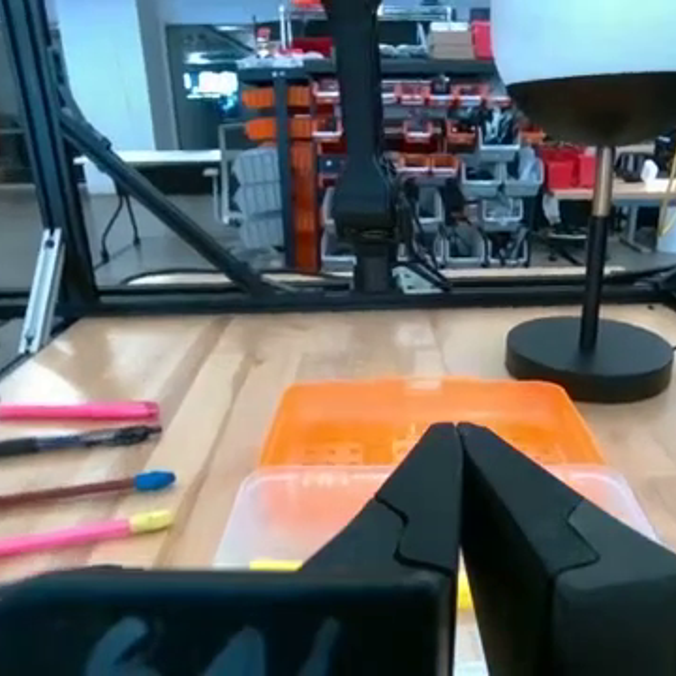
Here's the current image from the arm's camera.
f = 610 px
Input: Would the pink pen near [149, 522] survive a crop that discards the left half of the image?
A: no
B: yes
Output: A
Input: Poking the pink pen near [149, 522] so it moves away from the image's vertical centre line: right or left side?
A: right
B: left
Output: A
